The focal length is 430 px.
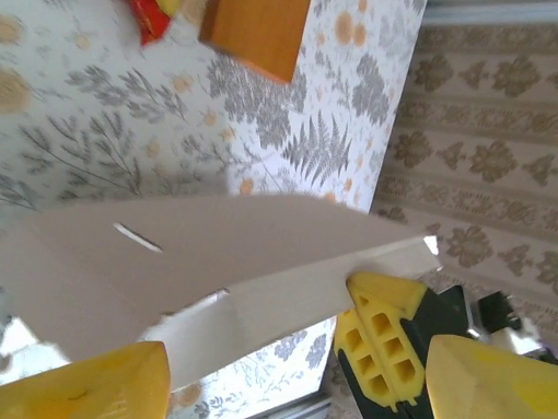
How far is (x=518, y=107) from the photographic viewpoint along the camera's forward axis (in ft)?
2.154

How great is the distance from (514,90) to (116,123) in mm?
612

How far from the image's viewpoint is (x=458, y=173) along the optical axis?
0.695 m

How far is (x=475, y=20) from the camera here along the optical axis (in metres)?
0.712

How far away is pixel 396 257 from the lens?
272mm

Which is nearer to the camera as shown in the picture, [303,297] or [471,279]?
[303,297]

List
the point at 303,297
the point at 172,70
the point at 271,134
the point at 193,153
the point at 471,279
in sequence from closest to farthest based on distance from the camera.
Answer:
the point at 303,297 < the point at 172,70 < the point at 193,153 < the point at 271,134 < the point at 471,279

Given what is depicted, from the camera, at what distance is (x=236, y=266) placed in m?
0.197

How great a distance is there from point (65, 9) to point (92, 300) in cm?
22.3

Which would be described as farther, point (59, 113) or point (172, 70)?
point (172, 70)

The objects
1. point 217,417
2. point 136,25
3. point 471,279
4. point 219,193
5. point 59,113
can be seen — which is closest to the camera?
point 59,113

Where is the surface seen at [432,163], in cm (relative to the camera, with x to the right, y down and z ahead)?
(26.5, -7.9, 72.5)

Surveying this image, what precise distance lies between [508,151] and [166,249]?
617mm

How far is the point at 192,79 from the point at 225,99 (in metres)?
0.046

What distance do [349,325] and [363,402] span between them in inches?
1.47

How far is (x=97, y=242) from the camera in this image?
21.4 centimetres

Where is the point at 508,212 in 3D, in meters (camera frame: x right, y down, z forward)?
(0.351, 0.005, 0.641)

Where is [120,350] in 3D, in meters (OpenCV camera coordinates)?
(-0.032, 0.029, 0.087)

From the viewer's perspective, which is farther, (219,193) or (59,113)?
(219,193)

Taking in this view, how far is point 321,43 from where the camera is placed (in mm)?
518

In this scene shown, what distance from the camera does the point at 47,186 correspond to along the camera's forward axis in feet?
1.023

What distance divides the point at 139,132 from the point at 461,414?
0.335m

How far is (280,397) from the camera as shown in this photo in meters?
0.638
